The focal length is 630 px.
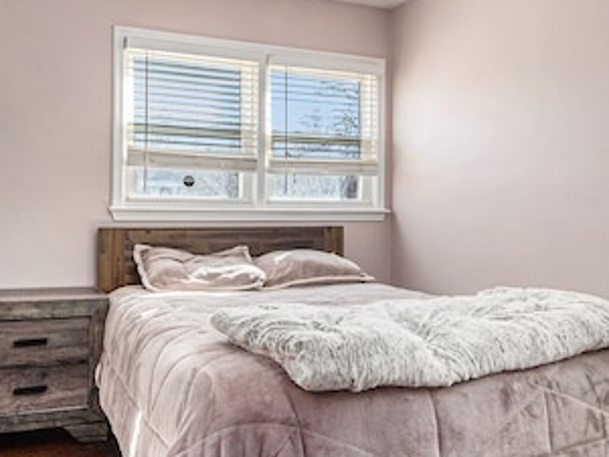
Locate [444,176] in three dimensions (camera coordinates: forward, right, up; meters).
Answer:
(4.05, 0.87, 0.33)

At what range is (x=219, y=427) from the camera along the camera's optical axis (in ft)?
5.08

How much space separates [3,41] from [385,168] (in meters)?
2.60

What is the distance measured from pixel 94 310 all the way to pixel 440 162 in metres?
2.32

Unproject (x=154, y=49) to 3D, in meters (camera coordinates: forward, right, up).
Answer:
(3.64, -0.90, 1.06)

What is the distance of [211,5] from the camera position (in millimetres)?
3825

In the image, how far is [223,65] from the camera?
3903mm

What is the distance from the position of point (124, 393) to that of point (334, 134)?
249 centimetres

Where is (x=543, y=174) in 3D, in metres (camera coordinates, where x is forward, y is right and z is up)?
(3.38, 1.22, 0.28)

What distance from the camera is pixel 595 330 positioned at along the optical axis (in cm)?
216

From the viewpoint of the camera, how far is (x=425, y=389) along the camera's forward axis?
5.89 ft

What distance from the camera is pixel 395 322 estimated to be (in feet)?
6.81

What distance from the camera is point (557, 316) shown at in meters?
2.15

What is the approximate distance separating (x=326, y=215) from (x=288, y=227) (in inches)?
14.6

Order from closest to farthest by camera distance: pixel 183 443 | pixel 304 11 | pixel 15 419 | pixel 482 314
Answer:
1. pixel 183 443
2. pixel 482 314
3. pixel 15 419
4. pixel 304 11

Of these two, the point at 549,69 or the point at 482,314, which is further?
the point at 549,69

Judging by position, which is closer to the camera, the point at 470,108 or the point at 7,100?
the point at 7,100

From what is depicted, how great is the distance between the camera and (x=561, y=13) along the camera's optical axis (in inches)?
128

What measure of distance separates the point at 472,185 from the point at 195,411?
2.67m

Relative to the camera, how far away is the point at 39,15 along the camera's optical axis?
3.33 meters

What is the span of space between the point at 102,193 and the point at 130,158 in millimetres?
260

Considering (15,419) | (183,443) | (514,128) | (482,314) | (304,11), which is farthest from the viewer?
(304,11)

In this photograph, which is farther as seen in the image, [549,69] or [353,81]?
[353,81]
